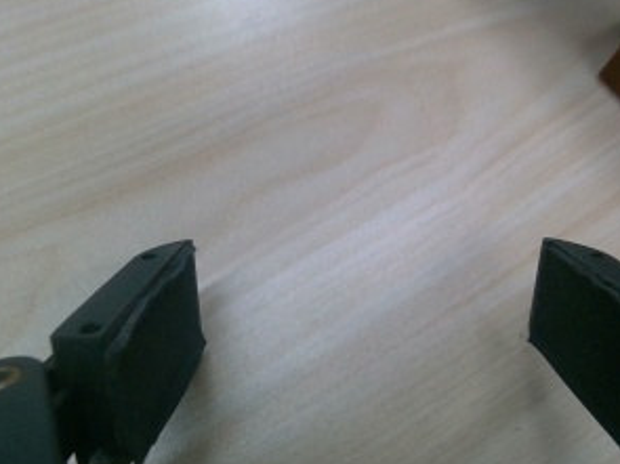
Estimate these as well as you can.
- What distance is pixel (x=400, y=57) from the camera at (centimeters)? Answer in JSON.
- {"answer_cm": 15.0}
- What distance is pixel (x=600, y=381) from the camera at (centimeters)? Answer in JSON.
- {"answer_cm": 7.5}
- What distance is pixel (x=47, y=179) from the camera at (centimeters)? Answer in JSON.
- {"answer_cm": 12.8}
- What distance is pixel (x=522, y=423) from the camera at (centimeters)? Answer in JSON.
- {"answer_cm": 10.6}
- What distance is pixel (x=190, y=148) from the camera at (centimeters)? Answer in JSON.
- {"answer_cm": 13.4}
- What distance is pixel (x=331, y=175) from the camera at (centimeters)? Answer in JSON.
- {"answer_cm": 13.1}
